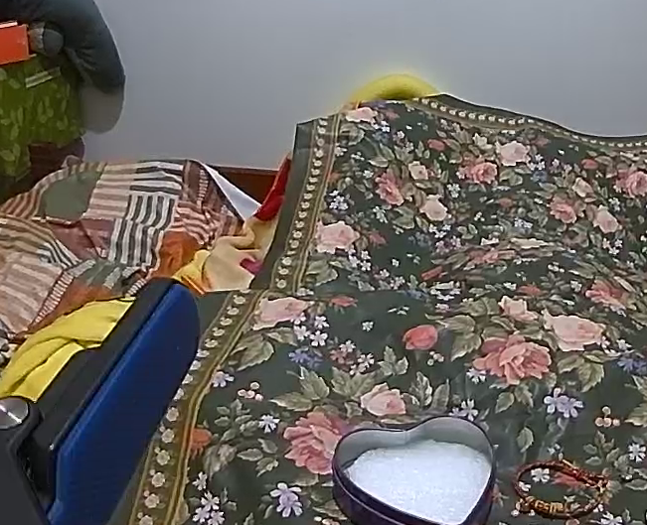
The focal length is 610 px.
Let me know the depth of the surface at x=447, y=146. A rough figure will do.
It's 94 cm away.
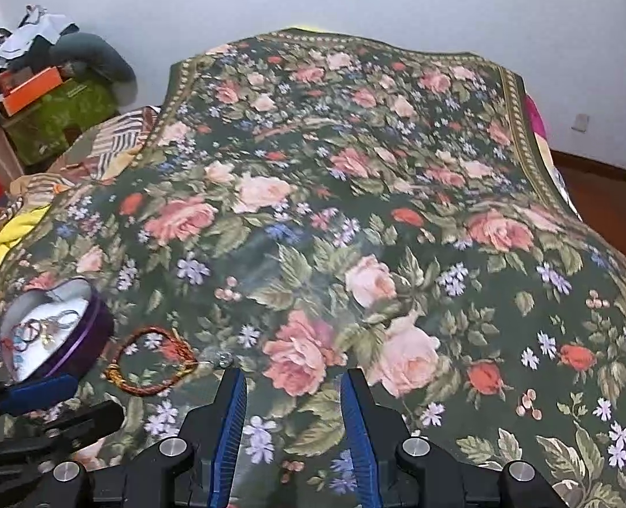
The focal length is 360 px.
Let me know the depth of the surface at x=489, y=49. A rough figure will do.
It's 117 cm away.
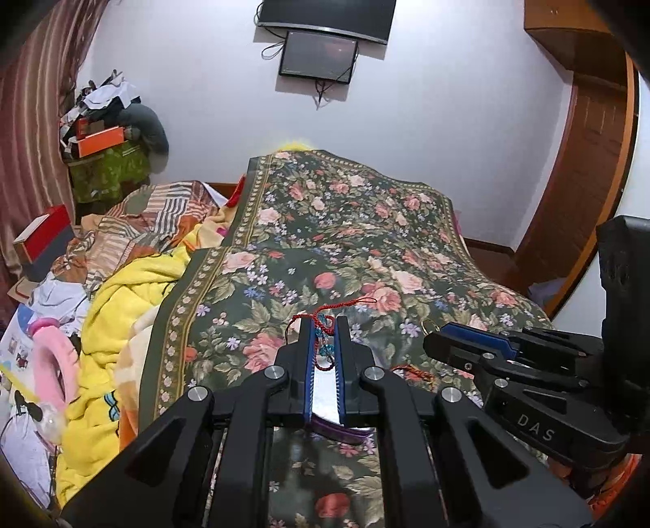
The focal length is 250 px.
Let me know the depth of the floral bedspread located at x=345, y=252. A rough figure will do.
It's 41 cm away.
